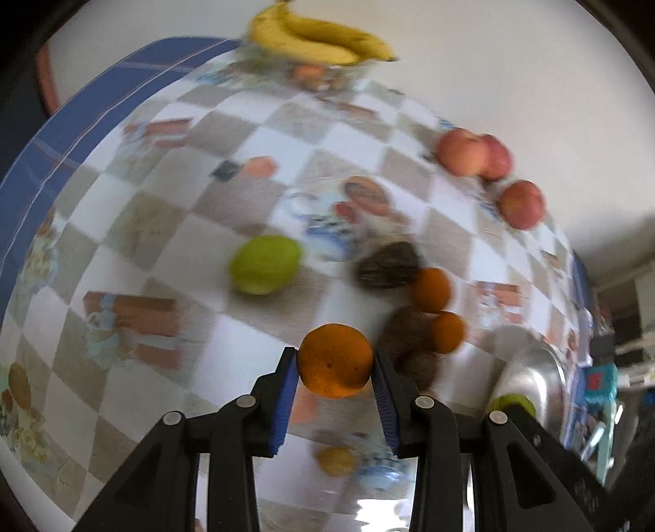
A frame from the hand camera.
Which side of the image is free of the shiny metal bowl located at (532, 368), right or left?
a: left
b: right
a
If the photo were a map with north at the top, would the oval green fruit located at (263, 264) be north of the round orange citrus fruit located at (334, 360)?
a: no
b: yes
b
